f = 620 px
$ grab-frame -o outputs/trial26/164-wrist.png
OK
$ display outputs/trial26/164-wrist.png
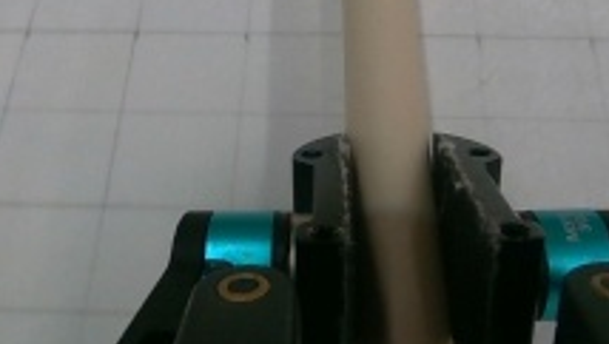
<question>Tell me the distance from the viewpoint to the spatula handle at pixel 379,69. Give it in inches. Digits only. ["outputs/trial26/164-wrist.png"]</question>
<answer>3.9</answer>
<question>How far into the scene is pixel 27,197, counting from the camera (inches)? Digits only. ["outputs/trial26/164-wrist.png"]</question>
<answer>4.7</answer>
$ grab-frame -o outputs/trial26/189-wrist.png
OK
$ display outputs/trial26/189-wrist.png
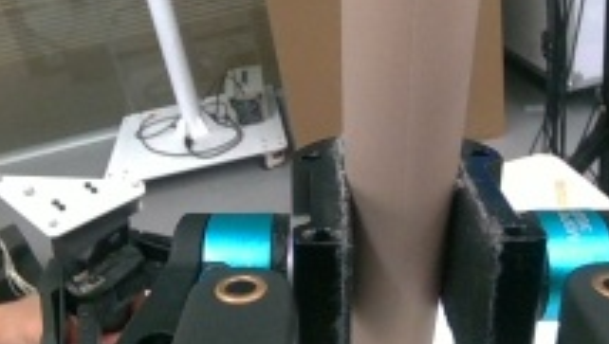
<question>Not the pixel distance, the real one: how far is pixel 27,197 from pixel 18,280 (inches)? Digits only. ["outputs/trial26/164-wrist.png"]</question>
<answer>0.6</answer>
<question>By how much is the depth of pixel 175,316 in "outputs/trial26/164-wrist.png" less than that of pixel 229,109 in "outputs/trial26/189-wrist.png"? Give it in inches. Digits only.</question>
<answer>97.5</answer>
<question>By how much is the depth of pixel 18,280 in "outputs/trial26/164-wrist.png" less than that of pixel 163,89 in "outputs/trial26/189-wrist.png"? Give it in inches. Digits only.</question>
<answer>102.6</answer>
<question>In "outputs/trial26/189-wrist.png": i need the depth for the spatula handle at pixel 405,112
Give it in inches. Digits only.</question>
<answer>3.2</answer>
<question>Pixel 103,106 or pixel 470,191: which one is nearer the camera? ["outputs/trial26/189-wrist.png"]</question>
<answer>pixel 470,191</answer>
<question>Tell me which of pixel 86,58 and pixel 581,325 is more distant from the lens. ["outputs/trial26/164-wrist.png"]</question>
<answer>pixel 86,58</answer>
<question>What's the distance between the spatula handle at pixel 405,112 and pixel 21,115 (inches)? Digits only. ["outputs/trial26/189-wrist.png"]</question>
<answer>113.1</answer>
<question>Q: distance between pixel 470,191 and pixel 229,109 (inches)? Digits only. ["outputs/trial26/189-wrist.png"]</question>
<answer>98.4</answer>
